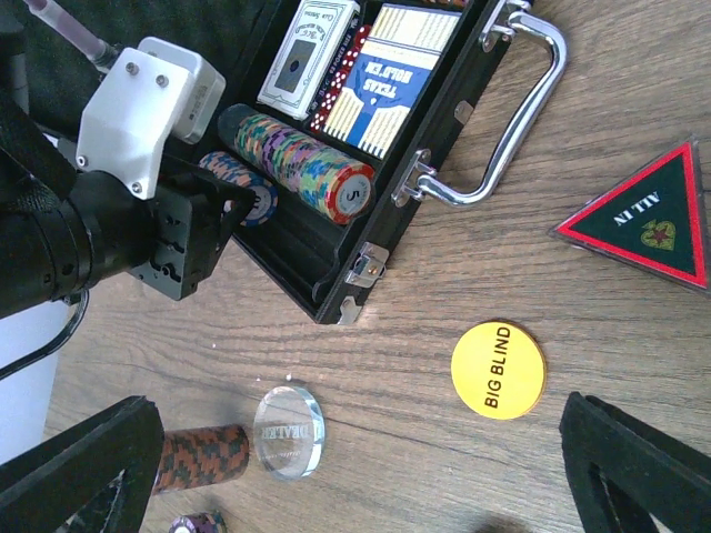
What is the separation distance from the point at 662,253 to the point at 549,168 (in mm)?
70

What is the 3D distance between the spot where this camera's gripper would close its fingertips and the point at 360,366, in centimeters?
18.0

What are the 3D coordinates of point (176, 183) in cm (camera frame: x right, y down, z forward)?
(-9.7, -4.5, 23.7)

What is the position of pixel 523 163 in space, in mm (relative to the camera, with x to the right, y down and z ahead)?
(91, -55, 230)

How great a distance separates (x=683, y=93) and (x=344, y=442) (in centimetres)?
25.2

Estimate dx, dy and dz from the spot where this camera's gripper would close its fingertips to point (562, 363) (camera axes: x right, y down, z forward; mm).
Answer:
(95, 11, 104)

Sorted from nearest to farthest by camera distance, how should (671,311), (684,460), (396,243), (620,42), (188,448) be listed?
(684,460)
(671,311)
(620,42)
(396,243)
(188,448)

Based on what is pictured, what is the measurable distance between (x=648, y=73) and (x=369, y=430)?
235 millimetres

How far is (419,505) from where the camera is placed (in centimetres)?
23.0

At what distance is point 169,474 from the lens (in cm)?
27.8

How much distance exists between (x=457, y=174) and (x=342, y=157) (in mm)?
69

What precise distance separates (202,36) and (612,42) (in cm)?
29.9

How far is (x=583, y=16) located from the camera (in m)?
0.224

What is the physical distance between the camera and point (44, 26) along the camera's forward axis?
1.033 ft

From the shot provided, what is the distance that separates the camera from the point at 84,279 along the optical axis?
8.25 inches

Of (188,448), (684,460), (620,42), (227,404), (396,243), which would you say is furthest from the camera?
(227,404)

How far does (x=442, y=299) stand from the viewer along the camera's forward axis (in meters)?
0.245

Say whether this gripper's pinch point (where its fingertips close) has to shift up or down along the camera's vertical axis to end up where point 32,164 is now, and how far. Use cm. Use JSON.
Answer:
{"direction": "up", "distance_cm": 7.3}

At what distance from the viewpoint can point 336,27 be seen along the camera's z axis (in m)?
0.310

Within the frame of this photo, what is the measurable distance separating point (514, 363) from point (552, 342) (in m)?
0.020

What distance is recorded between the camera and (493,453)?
211 mm

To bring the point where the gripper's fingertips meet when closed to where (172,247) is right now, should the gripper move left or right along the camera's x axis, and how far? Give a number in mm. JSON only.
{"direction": "left", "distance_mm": 100}

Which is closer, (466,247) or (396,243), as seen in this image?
(466,247)

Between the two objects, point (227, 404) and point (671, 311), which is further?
point (227, 404)

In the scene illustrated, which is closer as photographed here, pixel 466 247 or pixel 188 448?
pixel 466 247

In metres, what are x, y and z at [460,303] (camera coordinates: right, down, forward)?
(0.059, 0.020, 0.238)

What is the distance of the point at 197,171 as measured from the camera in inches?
9.93
